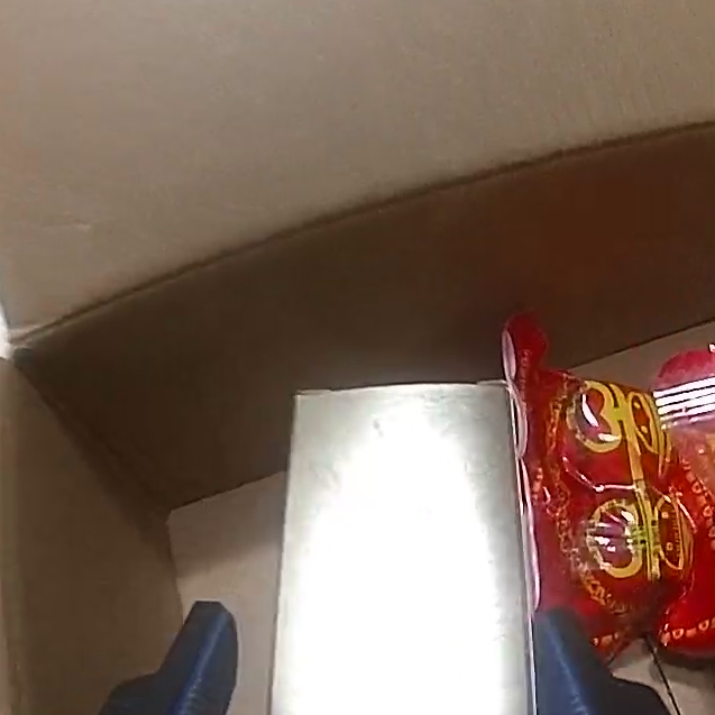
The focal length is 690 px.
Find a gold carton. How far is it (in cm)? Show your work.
Position in the image: (404, 635)
Edges: (273, 652), (532, 652)
Span in pixels = 532 - 273 = 259 px
Actual span ≈ 4.4 cm
Distance = focal length · actual span / span in pixels = 690 · 4.4 / 259 = 11.7 cm
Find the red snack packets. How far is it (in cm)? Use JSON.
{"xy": [617, 534], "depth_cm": 15.0}
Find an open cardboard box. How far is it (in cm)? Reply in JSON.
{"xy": [382, 52], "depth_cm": 12.9}
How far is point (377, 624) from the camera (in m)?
0.113
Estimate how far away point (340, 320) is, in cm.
15.8
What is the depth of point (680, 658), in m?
0.162
